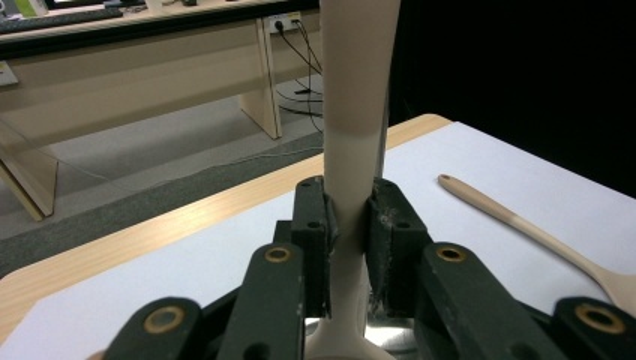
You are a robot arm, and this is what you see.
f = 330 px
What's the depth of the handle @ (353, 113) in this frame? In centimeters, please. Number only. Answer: 8.0
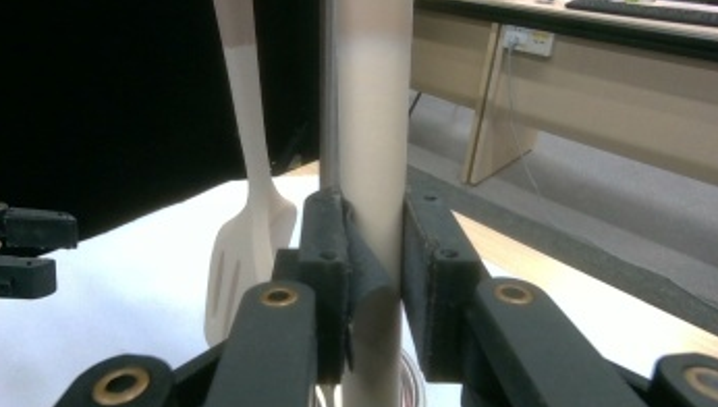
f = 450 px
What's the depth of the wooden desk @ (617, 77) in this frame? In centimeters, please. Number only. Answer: 129.8
